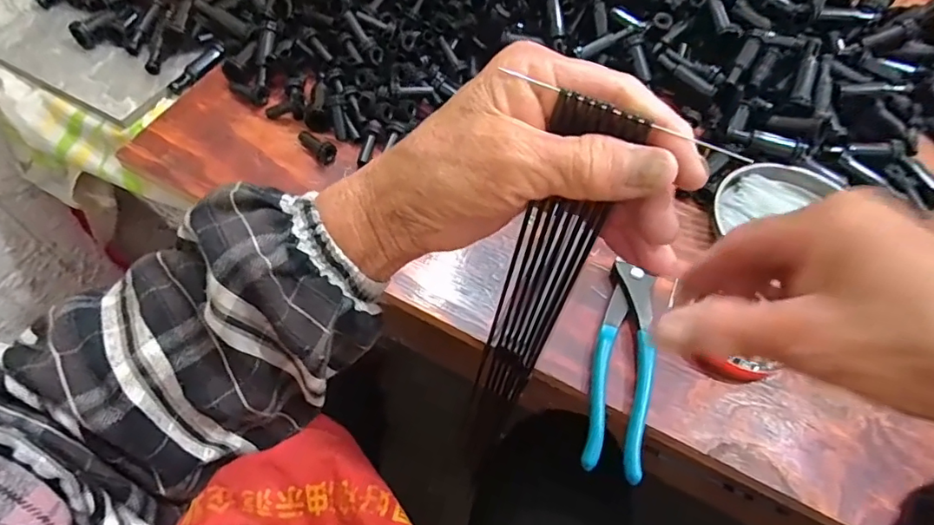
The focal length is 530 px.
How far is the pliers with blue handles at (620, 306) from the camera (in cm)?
37.5
